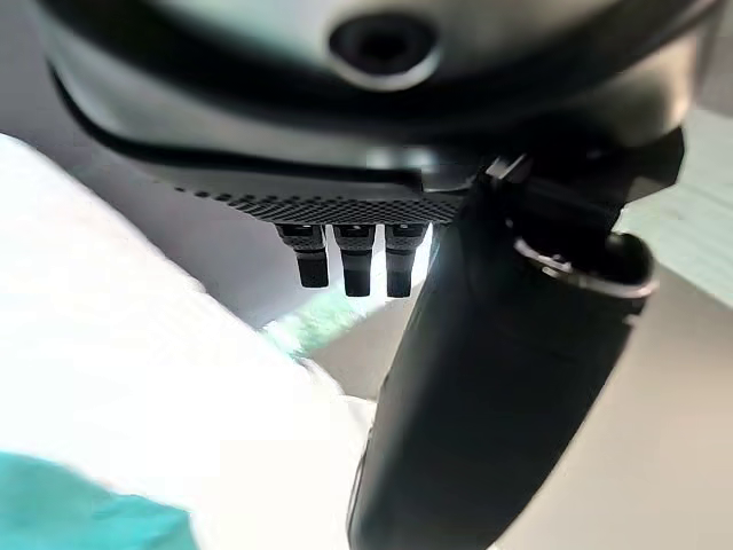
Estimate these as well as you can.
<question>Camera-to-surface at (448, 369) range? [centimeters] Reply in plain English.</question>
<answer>The depth of the surface at (448, 369) is 6.5 cm.</answer>
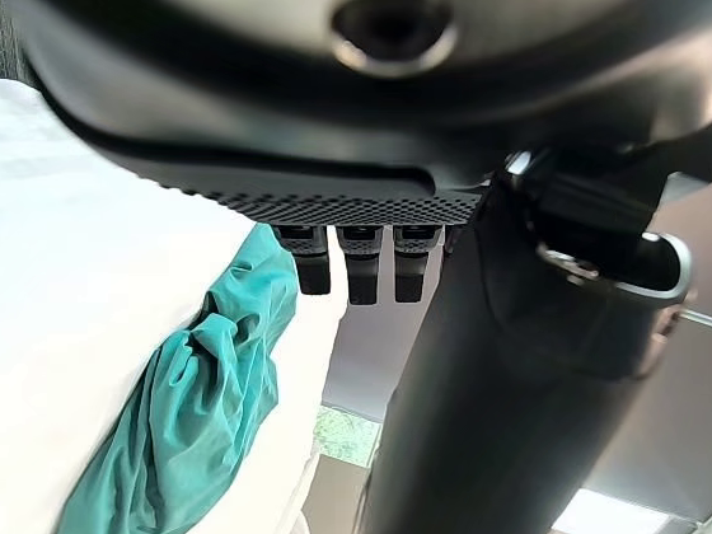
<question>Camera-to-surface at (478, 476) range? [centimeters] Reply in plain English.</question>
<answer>The depth of the surface at (478, 476) is 6.4 cm.</answer>
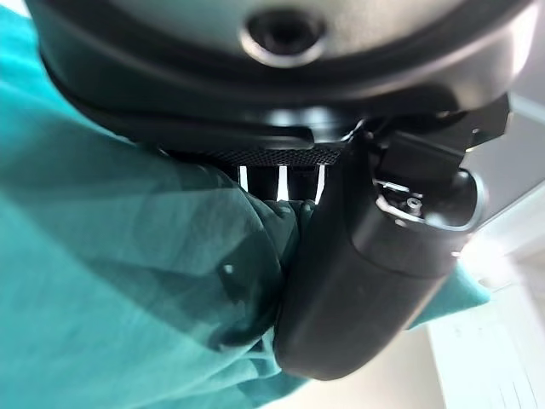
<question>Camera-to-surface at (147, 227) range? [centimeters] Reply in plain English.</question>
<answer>The depth of the surface at (147, 227) is 7.5 cm.</answer>
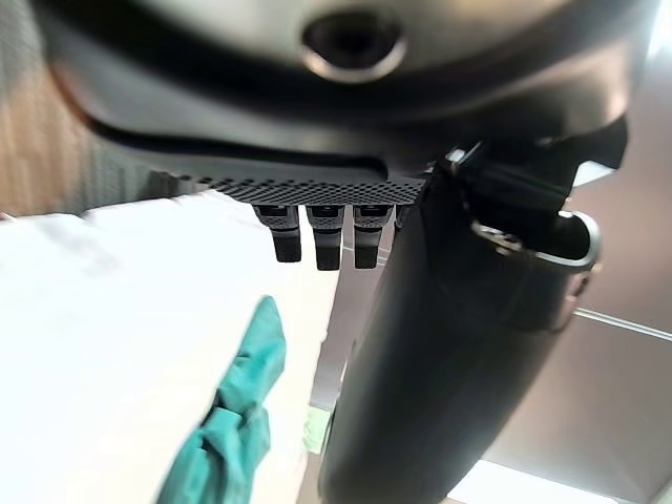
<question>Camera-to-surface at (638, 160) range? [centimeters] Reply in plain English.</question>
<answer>The depth of the surface at (638, 160) is 114.3 cm.</answer>
